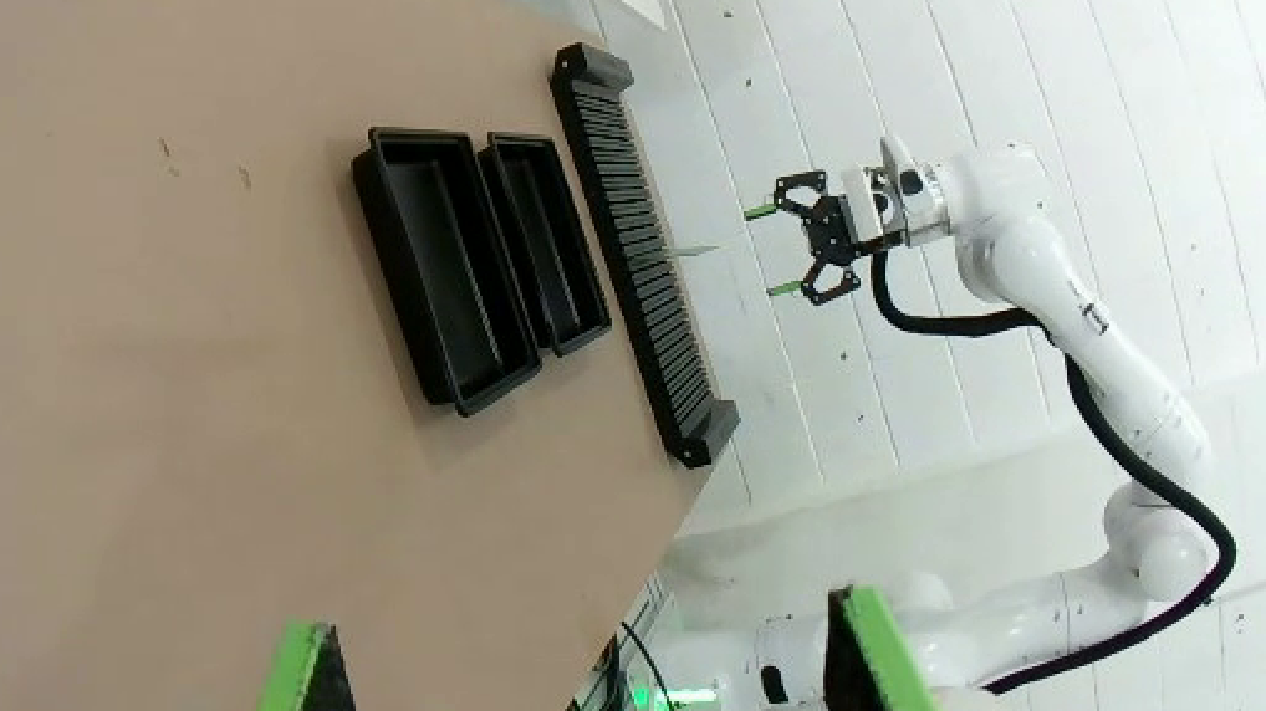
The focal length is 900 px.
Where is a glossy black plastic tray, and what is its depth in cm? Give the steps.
Position in the image: (478, 341)
Endpoints: (402, 129), (489, 404)
Apparent size = √((489 − 402)² + (404 − 129)²) = 288 px
True size ≈ 19.1 cm
Depth = focal length × true size ÷ apparent size = 900 × 19.1 ÷ 288 = 59.7 cm
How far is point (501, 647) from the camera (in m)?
0.57
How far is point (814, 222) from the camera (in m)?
0.96
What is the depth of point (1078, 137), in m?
1.86
